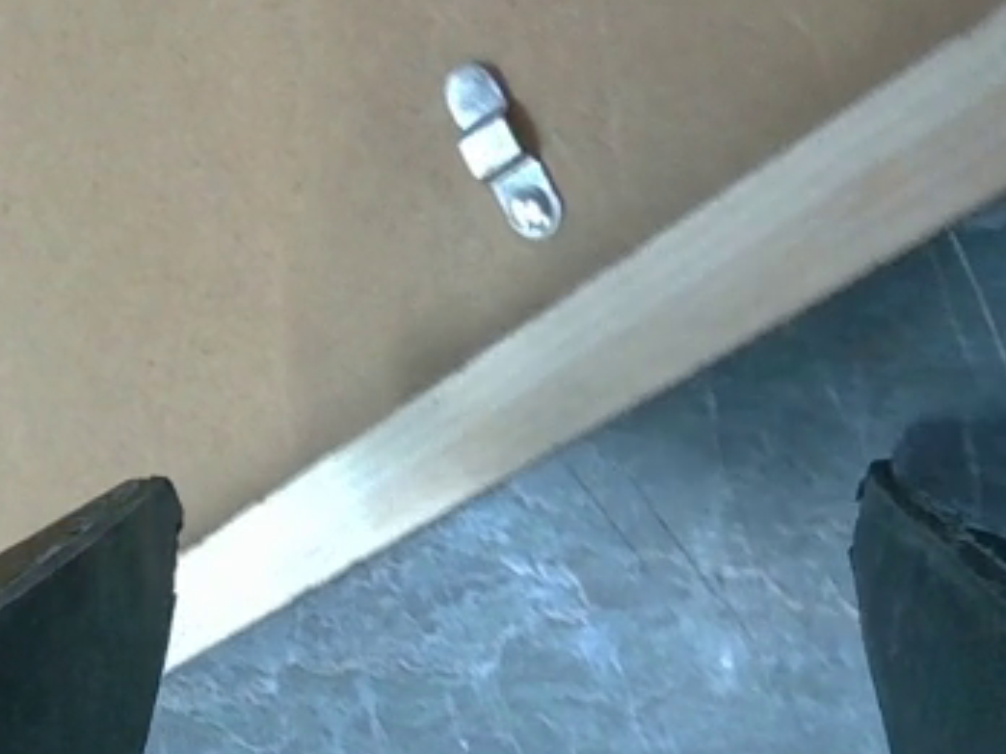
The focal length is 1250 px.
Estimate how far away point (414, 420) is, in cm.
18.4
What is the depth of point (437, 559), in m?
0.19
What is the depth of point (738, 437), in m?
0.16
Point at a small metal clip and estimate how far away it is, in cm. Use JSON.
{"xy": [501, 163], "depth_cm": 16.5}
